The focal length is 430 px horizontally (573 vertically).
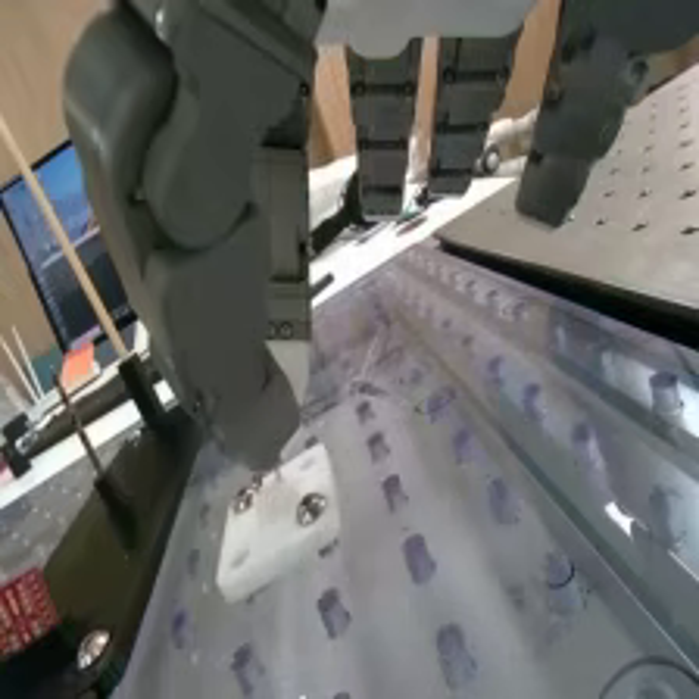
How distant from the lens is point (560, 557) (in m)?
0.091

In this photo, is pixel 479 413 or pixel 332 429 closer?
pixel 479 413

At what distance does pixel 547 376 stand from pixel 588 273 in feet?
0.196

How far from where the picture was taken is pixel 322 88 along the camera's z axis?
7.767 ft

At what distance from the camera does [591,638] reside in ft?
0.253

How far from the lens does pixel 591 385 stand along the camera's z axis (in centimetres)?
12.7

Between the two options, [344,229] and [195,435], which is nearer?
[195,435]

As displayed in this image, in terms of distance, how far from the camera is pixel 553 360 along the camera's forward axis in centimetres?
14.5

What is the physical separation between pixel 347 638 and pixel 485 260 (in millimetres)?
210

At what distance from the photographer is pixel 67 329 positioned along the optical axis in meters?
0.974

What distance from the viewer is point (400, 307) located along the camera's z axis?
0.260 meters

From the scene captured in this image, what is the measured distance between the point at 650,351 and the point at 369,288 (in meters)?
0.216

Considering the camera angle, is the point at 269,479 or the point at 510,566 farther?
the point at 269,479

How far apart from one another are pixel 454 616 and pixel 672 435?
0.201 feet

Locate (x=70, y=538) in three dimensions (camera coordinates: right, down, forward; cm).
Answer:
(-13.8, 7.0, 20.6)

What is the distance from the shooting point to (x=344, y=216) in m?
0.971

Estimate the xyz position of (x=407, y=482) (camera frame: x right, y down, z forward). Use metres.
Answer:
(0.017, 0.032, 0.134)

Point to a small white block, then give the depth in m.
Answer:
(260, 547), 0.130 m
